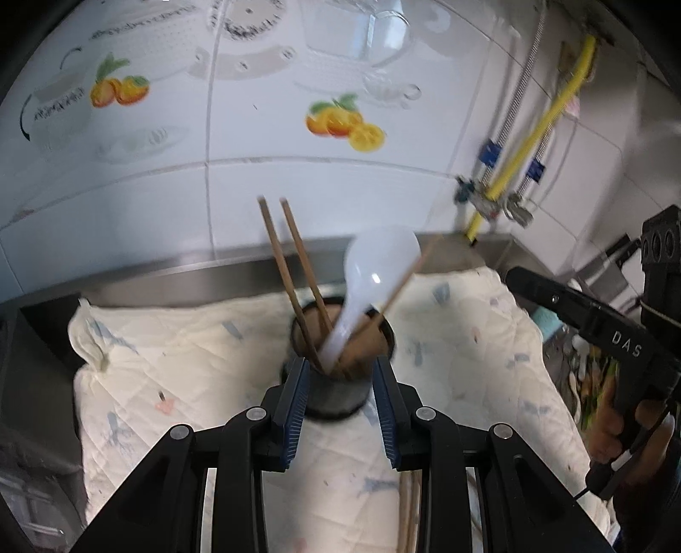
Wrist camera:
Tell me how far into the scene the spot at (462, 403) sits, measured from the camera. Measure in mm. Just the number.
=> 332
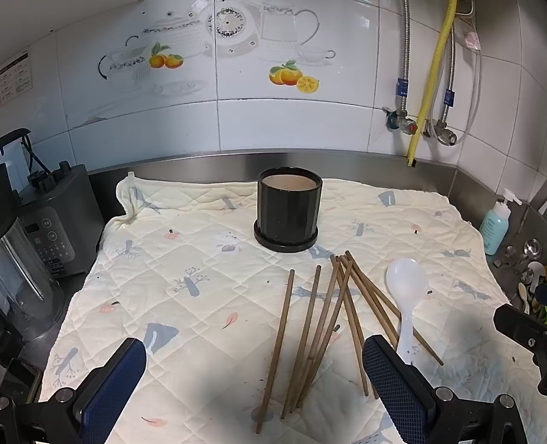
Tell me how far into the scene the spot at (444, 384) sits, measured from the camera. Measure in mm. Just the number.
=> 227
